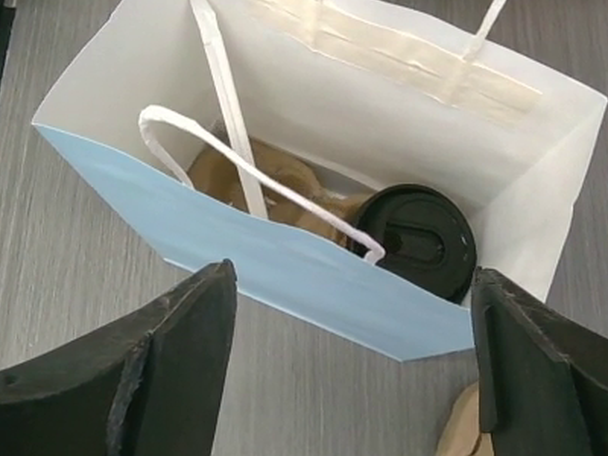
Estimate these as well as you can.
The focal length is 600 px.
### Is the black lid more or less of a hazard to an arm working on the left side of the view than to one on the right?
less

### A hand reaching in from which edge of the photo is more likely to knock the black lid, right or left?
right

